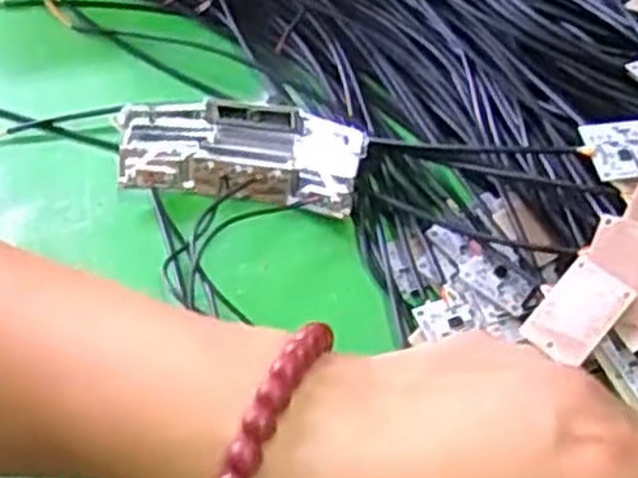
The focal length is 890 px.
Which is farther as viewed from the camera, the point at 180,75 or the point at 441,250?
the point at 180,75

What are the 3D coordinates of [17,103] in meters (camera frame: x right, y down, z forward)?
(-0.137, -0.061, 0.406)

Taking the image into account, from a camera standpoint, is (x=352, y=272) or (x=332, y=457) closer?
(x=332, y=457)

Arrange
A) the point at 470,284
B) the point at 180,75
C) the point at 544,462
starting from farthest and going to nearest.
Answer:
1. the point at 180,75
2. the point at 470,284
3. the point at 544,462

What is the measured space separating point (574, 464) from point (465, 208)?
0.145 m

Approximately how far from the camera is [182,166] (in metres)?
0.359

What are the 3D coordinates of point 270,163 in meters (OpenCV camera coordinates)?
(-0.019, -0.030, 0.351)

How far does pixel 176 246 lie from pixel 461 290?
113 millimetres

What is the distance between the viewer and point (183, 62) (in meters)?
0.399

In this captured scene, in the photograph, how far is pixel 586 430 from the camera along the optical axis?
20.5 cm

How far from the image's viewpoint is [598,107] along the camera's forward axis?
33.1cm

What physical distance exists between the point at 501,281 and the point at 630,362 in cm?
5.3

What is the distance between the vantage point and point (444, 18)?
1.254 feet

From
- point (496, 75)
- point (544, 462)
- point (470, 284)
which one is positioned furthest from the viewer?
point (496, 75)

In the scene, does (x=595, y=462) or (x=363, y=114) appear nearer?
(x=595, y=462)

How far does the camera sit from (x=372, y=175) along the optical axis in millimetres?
350

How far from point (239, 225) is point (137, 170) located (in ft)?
0.163

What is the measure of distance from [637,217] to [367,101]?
0.132 metres

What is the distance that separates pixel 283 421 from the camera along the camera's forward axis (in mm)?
206

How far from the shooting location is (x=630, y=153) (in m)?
0.305

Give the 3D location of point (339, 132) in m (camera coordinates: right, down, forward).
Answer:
(0.008, -0.041, 0.343)

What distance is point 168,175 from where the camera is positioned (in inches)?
14.12
